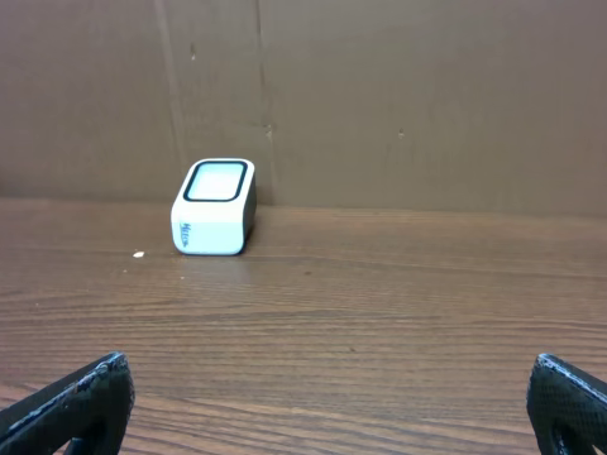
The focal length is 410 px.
the brown cardboard wall at column 433, row 101 camera distance ... 54.9 cm
distance between the brown cardboard wall at column 433, row 101 and pixel column 457, row 108 ... 3.4 cm
more distant: pixel column 478, row 219 or pixel column 491, row 362 ... pixel column 478, row 219
pixel column 372, row 37 depth ... 53.0 cm
depth diff pixel column 457, row 108 - pixel column 84, row 422 ... 46.6 cm
pixel column 361, row 118 observed depth ... 57.8 cm
